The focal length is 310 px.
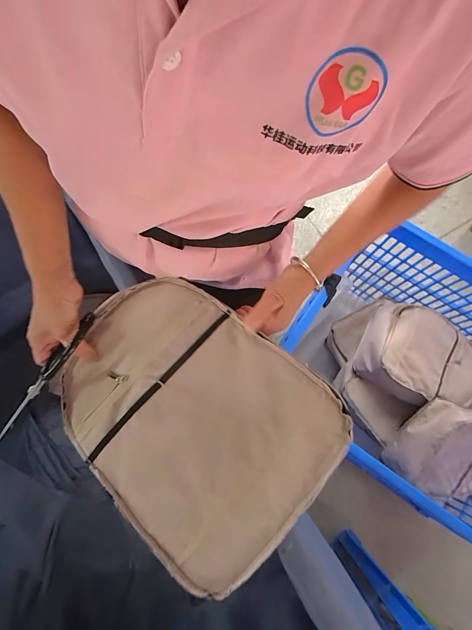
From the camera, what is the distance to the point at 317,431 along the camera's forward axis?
1.262 feet

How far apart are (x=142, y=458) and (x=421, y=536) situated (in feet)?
4.287

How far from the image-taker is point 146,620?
1.010 metres

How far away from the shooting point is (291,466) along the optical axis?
379mm

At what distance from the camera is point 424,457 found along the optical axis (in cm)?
84.4

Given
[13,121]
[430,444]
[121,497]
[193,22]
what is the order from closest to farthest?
[193,22]
[13,121]
[121,497]
[430,444]

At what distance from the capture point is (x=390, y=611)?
0.675m

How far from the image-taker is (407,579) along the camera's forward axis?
1.044 metres

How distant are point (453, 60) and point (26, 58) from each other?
241mm

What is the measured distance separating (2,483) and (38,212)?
3.474 feet

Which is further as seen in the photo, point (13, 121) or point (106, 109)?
point (13, 121)

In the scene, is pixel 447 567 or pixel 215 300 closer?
pixel 215 300

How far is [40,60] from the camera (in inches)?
6.80

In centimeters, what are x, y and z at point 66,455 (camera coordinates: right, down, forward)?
(-61.1, 50.5, 110.5)

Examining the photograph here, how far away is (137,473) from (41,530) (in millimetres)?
948

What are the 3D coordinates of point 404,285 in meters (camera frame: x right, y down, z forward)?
(0.585, -0.101, 1.066)

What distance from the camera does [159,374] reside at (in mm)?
411

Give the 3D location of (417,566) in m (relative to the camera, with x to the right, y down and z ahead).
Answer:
(0.639, 0.886, 1.083)

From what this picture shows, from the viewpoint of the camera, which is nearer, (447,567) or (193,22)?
(193,22)

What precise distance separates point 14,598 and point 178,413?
3.174ft

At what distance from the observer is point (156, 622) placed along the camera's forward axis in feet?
3.307

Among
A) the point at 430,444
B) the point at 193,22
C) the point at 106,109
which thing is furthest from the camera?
the point at 430,444

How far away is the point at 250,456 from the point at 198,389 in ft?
0.350
